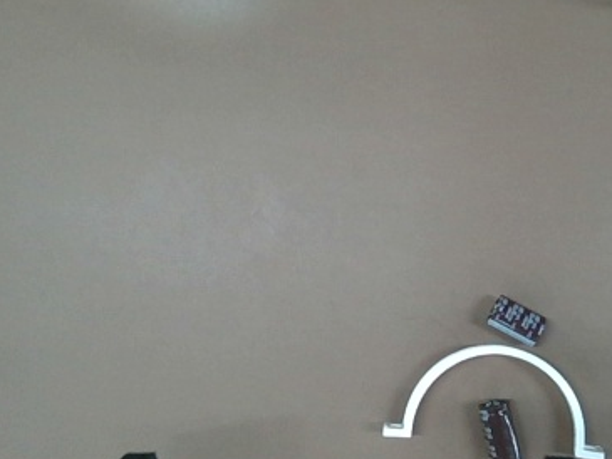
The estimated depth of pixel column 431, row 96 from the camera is 62.1 cm.
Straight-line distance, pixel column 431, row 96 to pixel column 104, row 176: 33.1 cm.
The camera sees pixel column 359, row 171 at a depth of 62.7 cm.
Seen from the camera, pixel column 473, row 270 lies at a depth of 59.9 cm.
